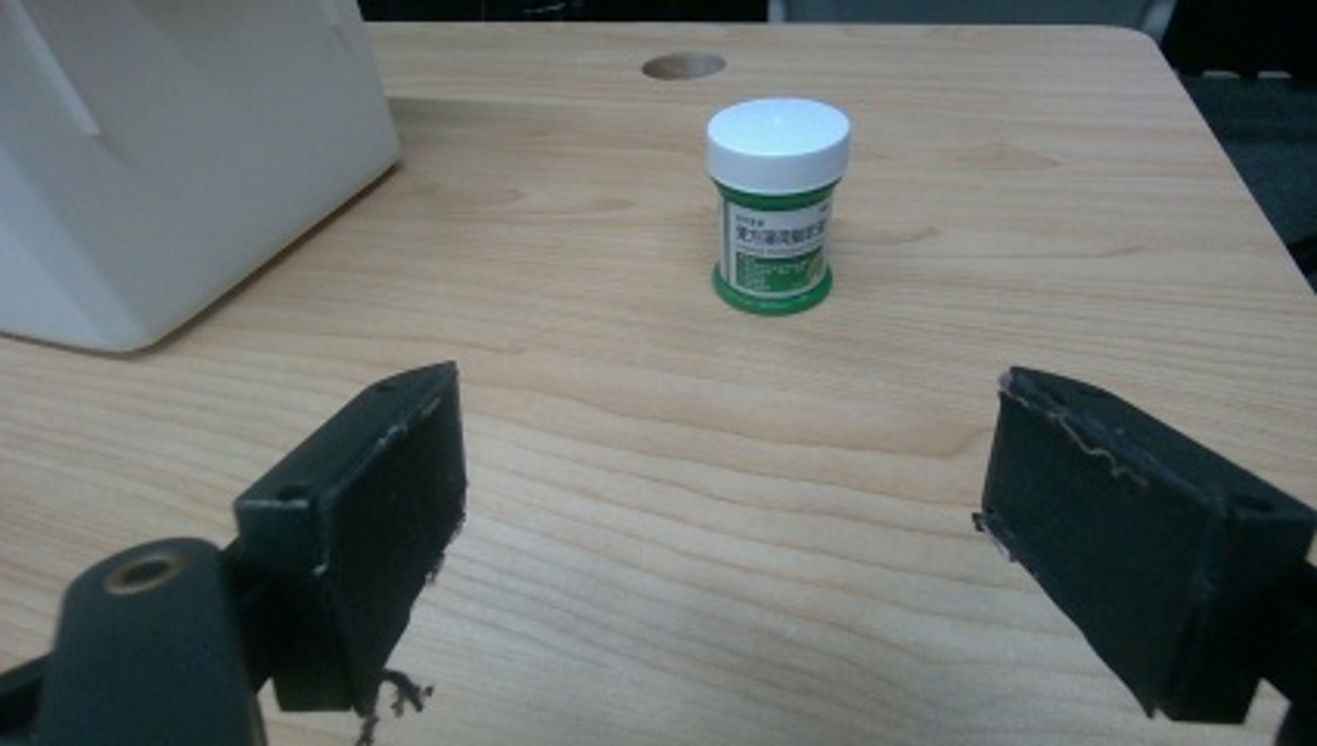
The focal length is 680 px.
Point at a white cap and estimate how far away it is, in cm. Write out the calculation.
Location: (781, 138)
Endpoints: (709, 147), (846, 147)
Apparent span = 846 - 709 = 137 px
Real span: about 3.7 cm
Depth = focal length * real span / apparent span = 680 * 3.7 / 137 = 18.4 cm
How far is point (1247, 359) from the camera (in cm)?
18.4
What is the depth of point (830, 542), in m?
0.152
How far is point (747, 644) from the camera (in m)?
0.137
